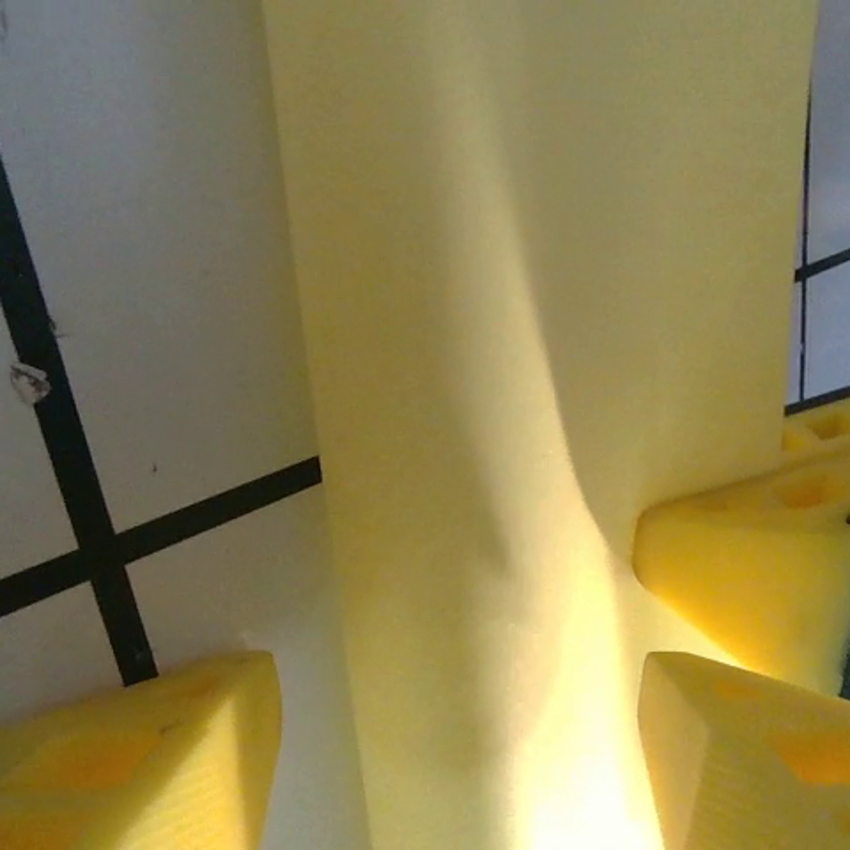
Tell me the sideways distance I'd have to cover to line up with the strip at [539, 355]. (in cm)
Right: 1.2 cm.
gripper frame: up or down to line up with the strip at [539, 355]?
Up.
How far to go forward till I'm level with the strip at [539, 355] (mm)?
30 mm.
